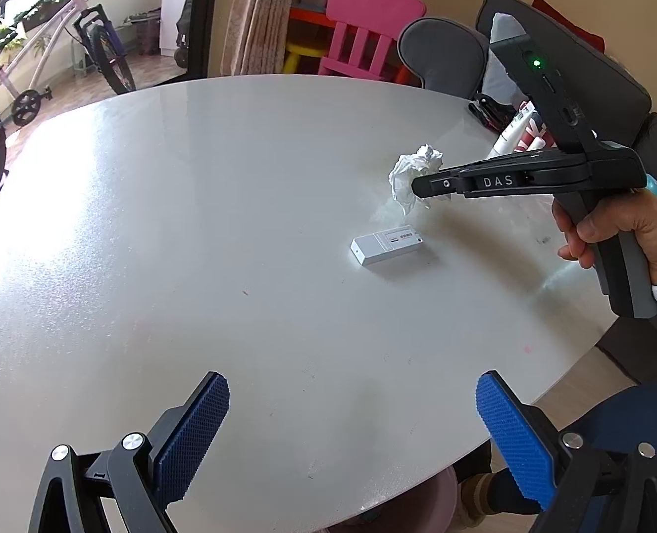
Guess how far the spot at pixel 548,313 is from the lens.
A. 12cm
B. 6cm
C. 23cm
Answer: C
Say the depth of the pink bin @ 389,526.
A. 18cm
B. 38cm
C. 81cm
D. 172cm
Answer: B
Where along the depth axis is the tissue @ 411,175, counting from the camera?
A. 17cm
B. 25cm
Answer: B
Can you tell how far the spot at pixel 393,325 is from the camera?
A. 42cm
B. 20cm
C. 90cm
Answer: B
